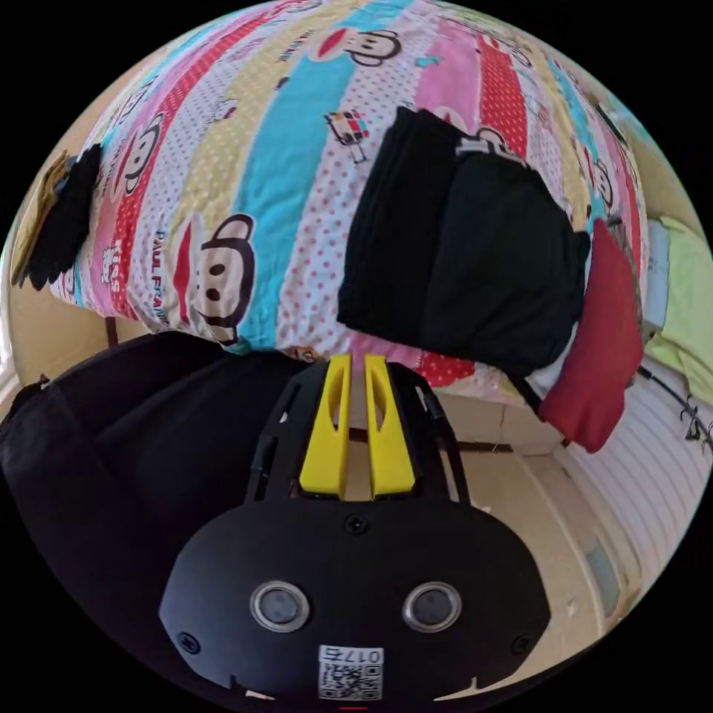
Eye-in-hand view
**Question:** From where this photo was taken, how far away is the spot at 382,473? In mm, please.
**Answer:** 63

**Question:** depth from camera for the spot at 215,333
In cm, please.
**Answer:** 25.8

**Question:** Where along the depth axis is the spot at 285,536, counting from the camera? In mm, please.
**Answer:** 41

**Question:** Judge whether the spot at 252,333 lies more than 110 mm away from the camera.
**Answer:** Yes

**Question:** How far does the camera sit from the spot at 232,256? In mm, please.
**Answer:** 217

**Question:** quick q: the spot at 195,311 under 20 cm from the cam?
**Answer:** No

